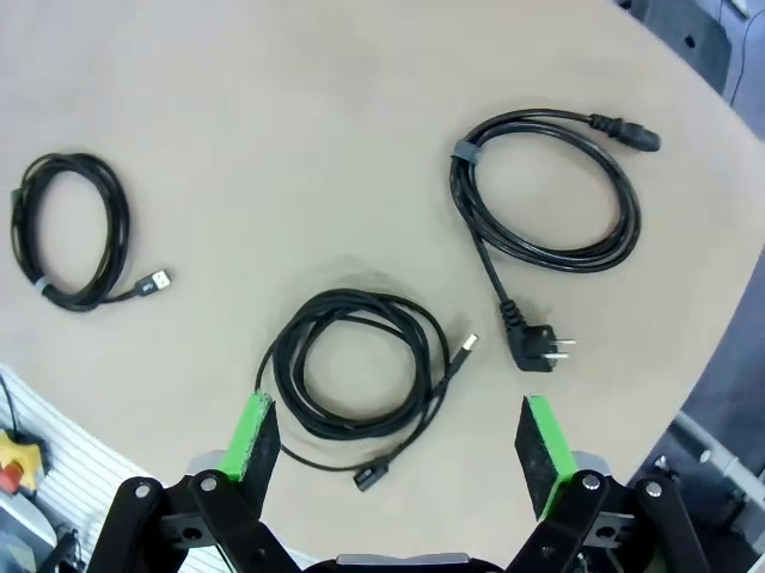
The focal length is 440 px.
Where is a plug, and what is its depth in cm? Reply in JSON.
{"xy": [534, 351], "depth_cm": 31.0}
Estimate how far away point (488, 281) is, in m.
0.324
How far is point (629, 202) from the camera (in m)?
0.304
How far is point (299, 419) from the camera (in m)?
0.332
